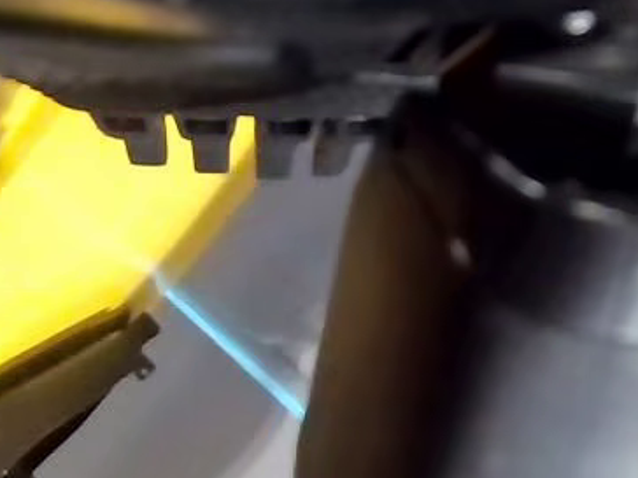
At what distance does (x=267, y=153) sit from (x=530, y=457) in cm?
8.3

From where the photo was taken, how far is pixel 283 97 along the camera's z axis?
0.208ft

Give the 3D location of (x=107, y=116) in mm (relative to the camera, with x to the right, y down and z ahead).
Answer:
(-38, -22, 89)

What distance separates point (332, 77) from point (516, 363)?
33 mm

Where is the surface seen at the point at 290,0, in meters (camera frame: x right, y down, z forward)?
(-0.002, -0.020, 0.044)

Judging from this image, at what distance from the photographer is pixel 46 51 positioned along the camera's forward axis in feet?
0.164

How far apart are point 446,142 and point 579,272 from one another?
0.055 ft

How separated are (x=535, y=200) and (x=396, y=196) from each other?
1.6 centimetres

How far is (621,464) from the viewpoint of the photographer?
5.3 centimetres

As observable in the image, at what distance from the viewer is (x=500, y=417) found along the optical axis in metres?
0.053

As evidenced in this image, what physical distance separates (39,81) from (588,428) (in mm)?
69

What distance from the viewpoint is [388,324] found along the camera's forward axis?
0.200ft

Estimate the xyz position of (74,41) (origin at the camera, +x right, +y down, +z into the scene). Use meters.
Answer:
(-0.024, -0.019, 0.048)

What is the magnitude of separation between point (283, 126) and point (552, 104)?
56mm

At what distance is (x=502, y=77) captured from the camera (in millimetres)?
54

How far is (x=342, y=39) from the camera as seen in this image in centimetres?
4.9

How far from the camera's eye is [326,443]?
7.2cm

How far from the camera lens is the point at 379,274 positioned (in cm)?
6.3
